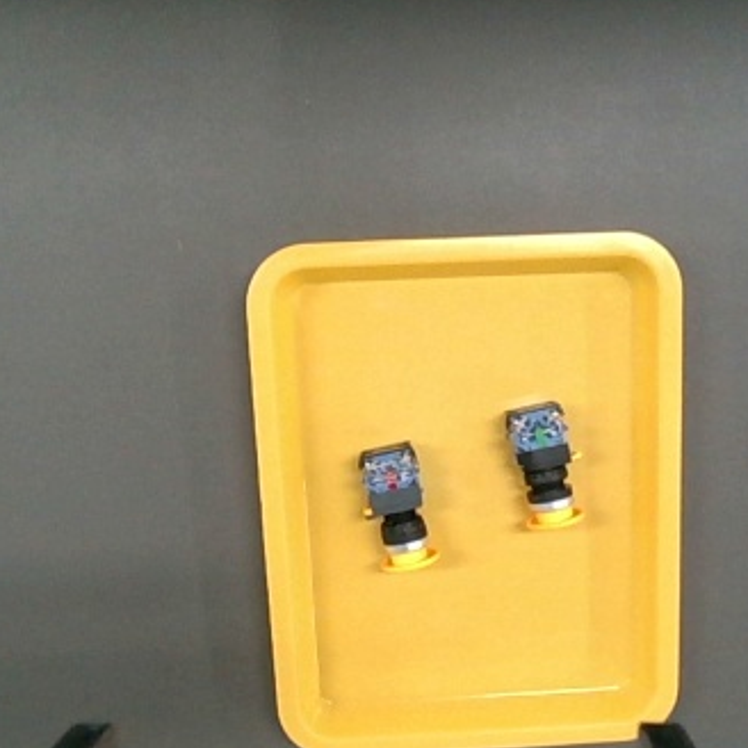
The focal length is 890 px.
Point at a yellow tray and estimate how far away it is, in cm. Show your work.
Position in the image: (537, 635)
Edges: (262, 502), (679, 488)
Size in pixels = √((679 - 262)² + (502 - 488)²) = 417 px
Physical size ≈ 26.4 cm
Depth = focal length × physical size / size in pixels = 890 × 26.4 / 417 = 56.3 cm
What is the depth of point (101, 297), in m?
0.555
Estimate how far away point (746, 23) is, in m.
0.539
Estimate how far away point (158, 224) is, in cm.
54.8
